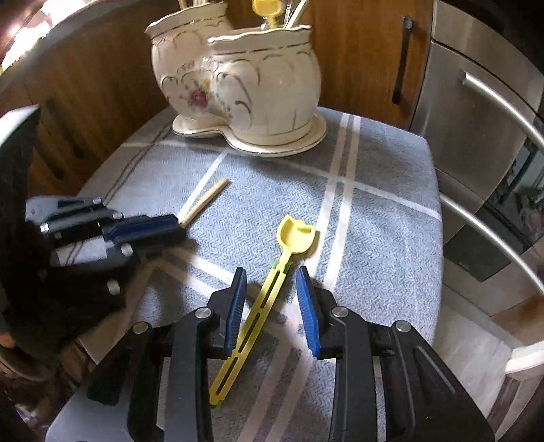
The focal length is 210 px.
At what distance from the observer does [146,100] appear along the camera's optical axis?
1.097 feet

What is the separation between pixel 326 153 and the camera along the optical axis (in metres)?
0.186

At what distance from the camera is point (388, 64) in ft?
0.668

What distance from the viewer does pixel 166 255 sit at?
145mm

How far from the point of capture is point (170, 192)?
18.1cm

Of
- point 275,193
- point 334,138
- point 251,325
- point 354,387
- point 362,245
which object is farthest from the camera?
point 334,138

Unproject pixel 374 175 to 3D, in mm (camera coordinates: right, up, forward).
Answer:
(93, 42, 166)

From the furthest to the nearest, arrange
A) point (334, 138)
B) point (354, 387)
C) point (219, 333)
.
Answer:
1. point (334, 138)
2. point (219, 333)
3. point (354, 387)

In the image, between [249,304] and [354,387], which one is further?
[249,304]

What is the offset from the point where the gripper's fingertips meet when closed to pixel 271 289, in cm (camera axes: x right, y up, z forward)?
(0.0, -0.3, -0.9)

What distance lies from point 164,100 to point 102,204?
0.373 meters

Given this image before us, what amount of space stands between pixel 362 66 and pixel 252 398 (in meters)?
0.405

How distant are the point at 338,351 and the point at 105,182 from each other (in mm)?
300

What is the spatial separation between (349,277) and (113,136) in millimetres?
469

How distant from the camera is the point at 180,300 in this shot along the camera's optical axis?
0.409 feet

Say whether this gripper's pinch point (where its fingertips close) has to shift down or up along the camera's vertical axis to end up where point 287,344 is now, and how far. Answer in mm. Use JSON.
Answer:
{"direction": "down", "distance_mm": 32}

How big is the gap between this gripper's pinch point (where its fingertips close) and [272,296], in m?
0.015

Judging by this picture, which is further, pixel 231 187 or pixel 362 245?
pixel 231 187

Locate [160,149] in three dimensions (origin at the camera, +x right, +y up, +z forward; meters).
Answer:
(-0.136, 0.092, 0.225)

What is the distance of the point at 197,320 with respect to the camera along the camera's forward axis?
7.1 centimetres

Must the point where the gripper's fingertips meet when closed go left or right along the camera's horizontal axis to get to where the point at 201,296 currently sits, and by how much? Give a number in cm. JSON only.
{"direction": "left", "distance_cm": 4.6}

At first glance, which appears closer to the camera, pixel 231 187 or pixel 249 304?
pixel 249 304

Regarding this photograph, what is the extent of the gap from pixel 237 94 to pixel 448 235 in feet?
1.576

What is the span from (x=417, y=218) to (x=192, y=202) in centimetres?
18.8

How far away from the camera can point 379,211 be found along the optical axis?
0.481ft

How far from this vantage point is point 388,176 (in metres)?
0.164

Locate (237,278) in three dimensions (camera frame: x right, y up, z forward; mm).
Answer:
(-16, -29, 105)
